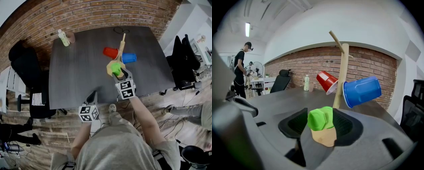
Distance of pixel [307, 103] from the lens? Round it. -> 15 in
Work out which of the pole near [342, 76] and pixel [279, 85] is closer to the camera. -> The pole near [342, 76]
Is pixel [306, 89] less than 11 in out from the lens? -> No
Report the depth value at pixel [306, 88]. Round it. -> 27 in
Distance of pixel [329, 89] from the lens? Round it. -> 6 in
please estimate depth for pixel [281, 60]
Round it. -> 50 in
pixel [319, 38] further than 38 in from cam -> No
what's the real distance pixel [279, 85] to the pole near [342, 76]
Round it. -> 45 in
